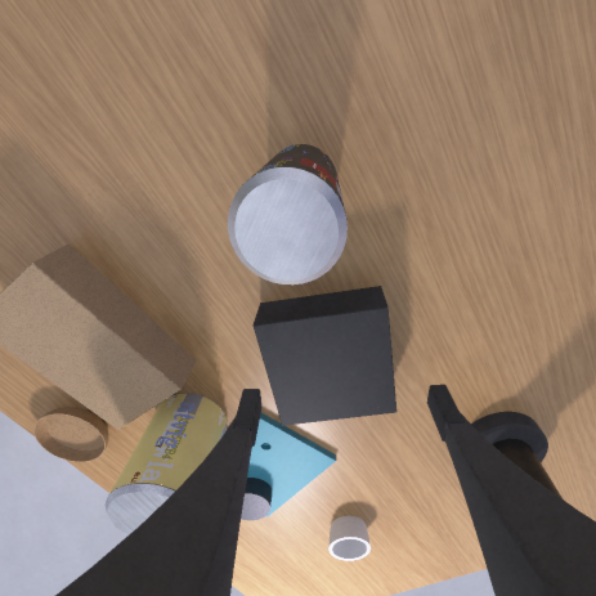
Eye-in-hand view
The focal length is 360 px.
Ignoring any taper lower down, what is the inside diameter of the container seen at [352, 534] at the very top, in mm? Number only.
44
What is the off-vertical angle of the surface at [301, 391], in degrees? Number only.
90
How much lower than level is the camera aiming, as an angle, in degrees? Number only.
63
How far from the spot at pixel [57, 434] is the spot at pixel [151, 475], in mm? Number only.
192
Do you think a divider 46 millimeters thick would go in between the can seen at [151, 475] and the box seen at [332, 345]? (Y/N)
Y.
